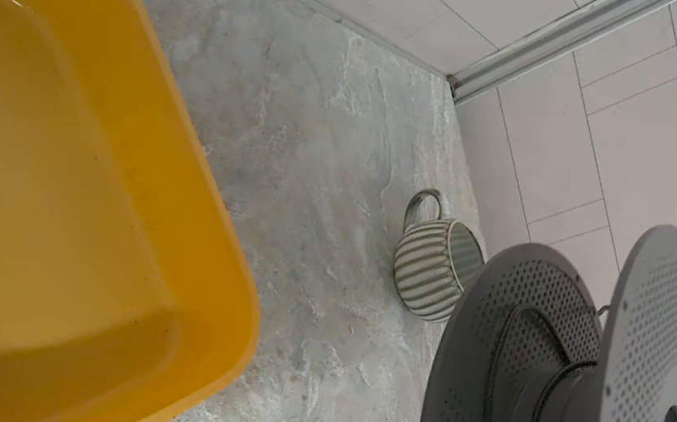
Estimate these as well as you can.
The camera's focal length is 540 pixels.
Input: How far is point [52, 364] from me, looking through this camera? Round it. Reply in plain English.
Output: 32cm or so.
Input: What is the direct line distance between point [651, 285] and point [390, 301]? Round it. Reply in plain English.
Output: Straight line: 39cm.
Input: What's the distance from my viewpoint to point [103, 395]? Round it. Reply in plain English.
Output: Its depth is about 33cm.
Input: Which one is closer up, point [31, 340] or point [651, 285]? Reply in plain English.
Output: It's point [651, 285].
